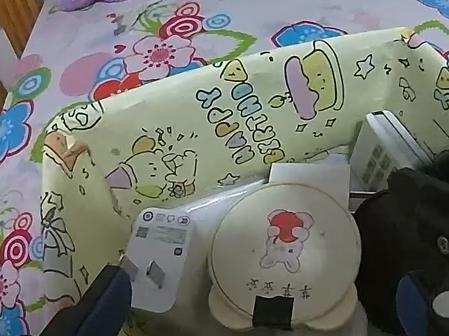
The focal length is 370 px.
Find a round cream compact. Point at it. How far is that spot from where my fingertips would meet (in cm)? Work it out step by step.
Where the fingertips would meet: at (259, 265), depth ≈ 13.1 cm
Round cream compact: at (285, 252), depth ≈ 17.0 cm
Ahead = object depth - fingertip depth = 17.0 - 13.1 = 3.9 cm
Right of the fingertips ≈ 1.2 cm
Down from the fingertips ≈ 0.4 cm
Straight-line distance = sqrt(ahead^2 + right^2 + down^2) = sqrt(3.9^2 + 1.2^2 + 0.4^2) = 4.1 cm
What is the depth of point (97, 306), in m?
0.087
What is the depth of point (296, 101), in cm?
18.8
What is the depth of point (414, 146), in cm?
19.2
